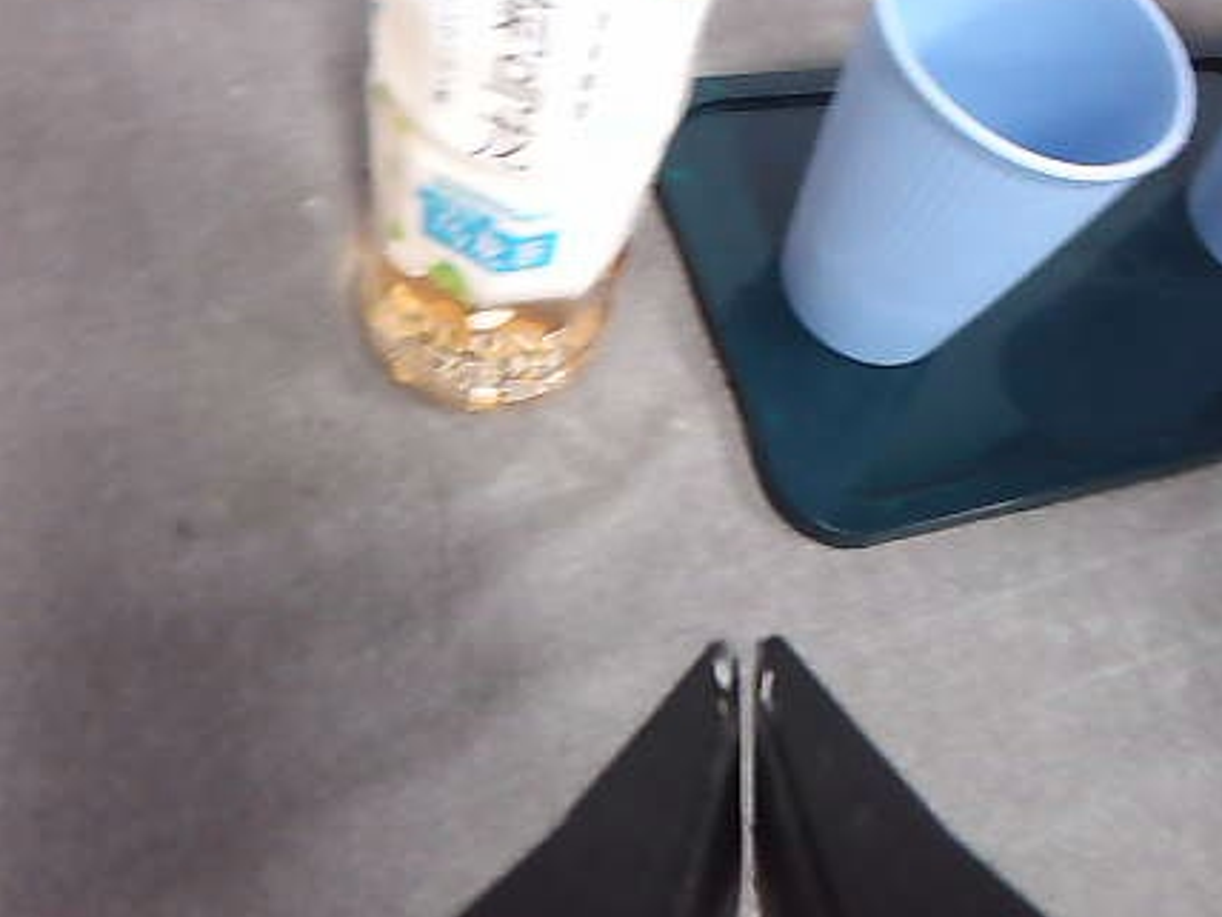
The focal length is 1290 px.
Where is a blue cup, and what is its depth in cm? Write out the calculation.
Location: (1020, 81)
Endpoints: (868, 26), (1051, 253)
Apparent span = √((1051 - 868)² + (253 - 26)²) = 292 px
Actual span ≈ 7.6 cm
Depth = focal length · actual span / apparent span = 1290 · 7.6 / 292 = 33.6 cm
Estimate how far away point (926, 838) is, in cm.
8.5
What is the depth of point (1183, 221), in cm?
47.1
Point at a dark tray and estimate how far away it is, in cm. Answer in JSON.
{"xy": [1129, 367], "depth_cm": 42.6}
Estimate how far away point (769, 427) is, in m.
0.37
